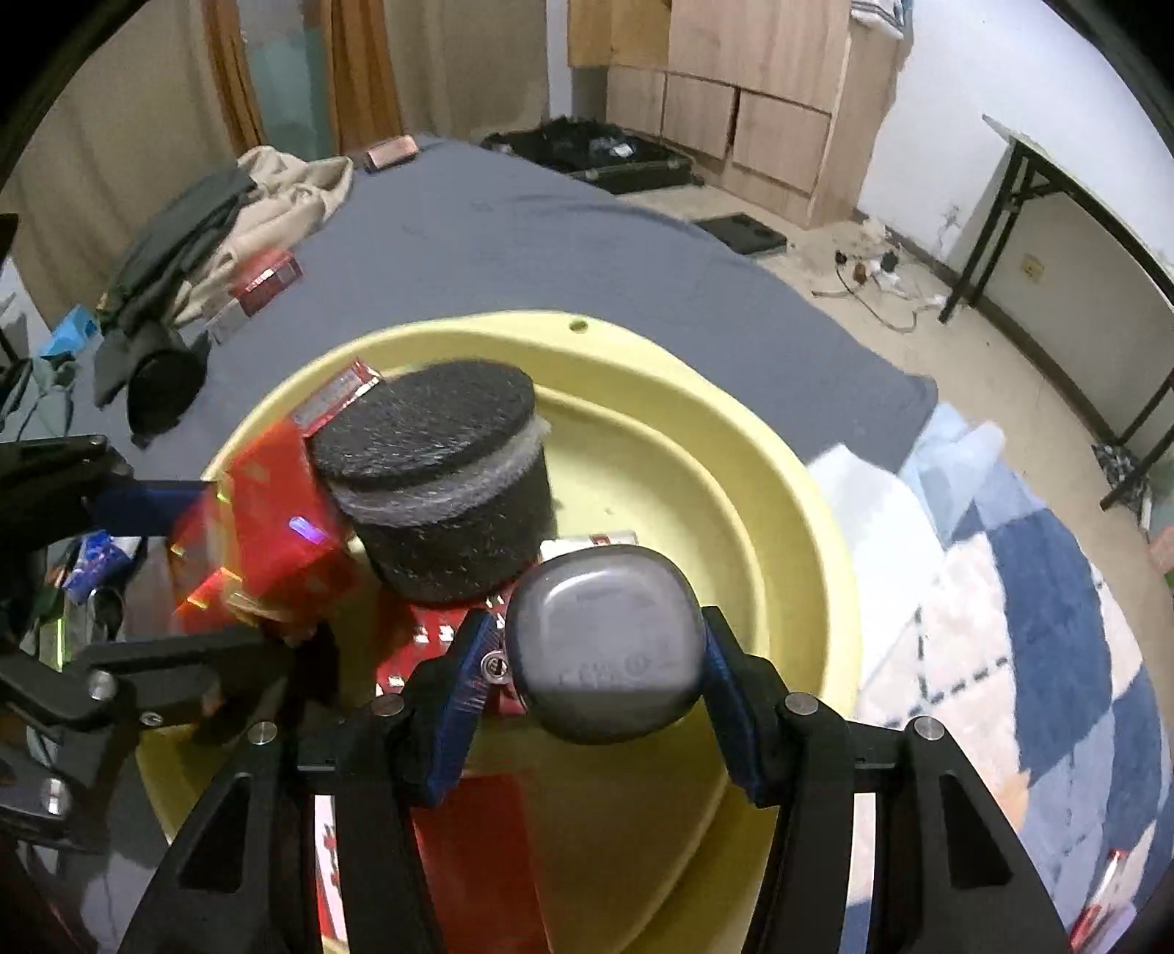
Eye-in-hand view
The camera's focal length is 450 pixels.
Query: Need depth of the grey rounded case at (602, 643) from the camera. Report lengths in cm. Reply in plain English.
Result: The distance between the lens and the grey rounded case at (602, 643) is 8.9cm.
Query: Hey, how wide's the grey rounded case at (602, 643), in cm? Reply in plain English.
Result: The width of the grey rounded case at (602, 643) is 4.2cm.
